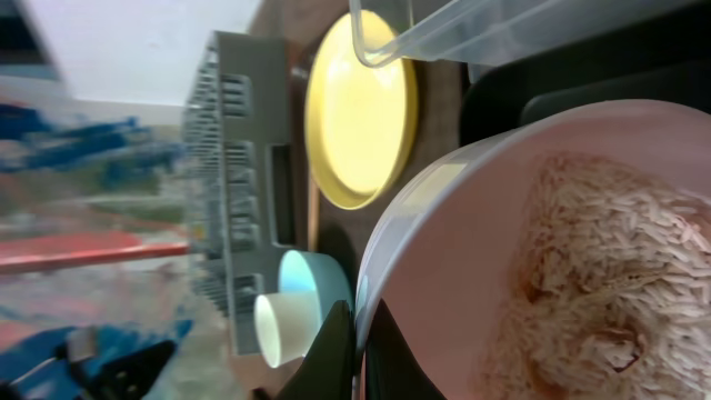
The range from the camera to the light blue bowl at (319, 271) is 38.2 centimetres.
The left/right displacement of the light blue bowl at (319, 271) relative to the tool tip is 3.6 centimetres to the left.
